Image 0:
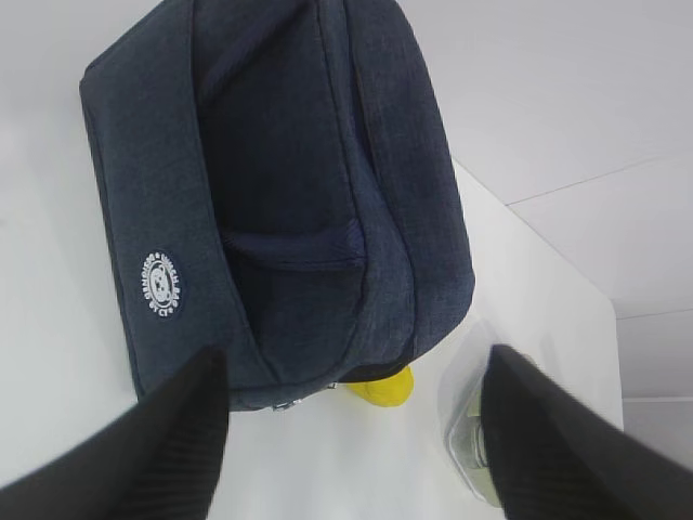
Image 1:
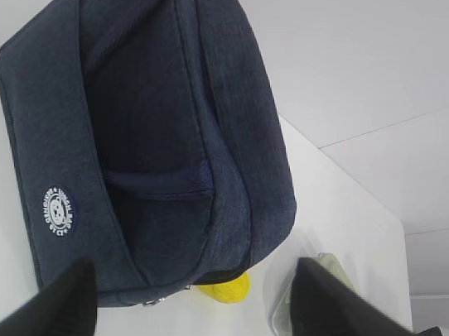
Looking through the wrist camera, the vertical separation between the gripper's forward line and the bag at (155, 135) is 13 mm up.
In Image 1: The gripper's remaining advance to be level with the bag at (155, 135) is 125 mm.
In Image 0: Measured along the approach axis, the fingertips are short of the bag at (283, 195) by 123 mm.
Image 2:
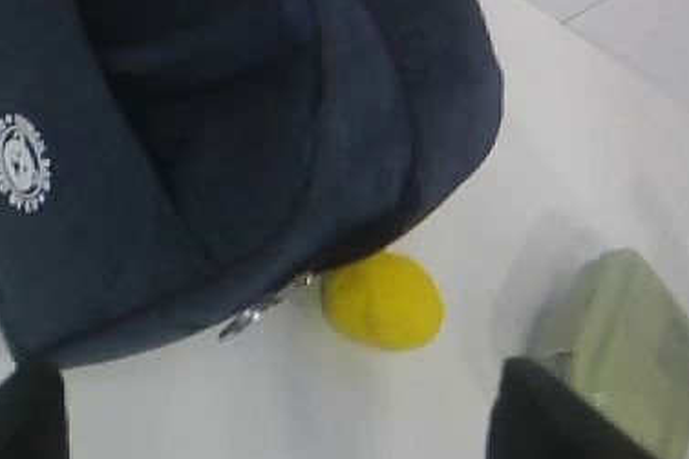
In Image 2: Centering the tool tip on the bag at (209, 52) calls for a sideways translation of 18 mm to the left.
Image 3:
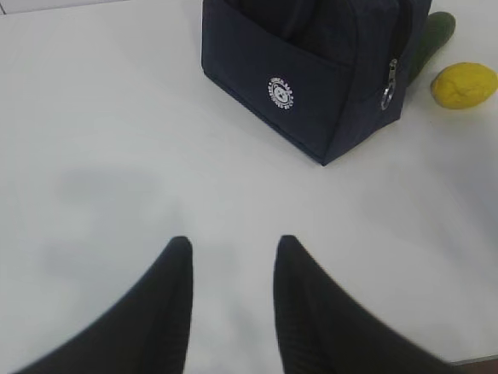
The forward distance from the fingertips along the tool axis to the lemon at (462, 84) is 355 mm.
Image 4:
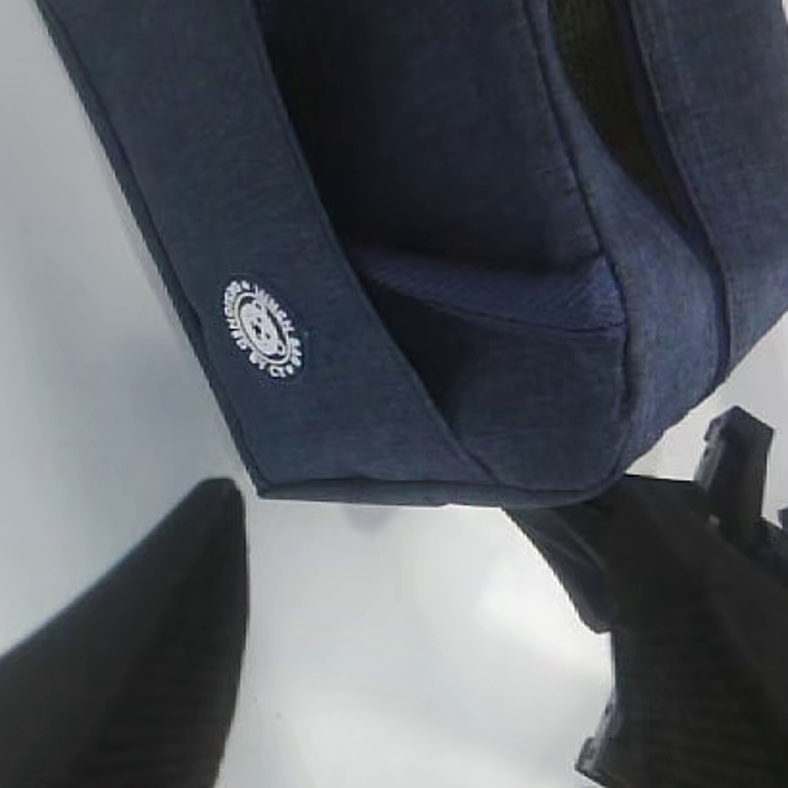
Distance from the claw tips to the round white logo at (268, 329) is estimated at 147 mm.
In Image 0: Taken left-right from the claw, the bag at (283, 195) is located 31 mm to the left.
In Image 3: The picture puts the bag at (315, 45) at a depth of 365 mm.
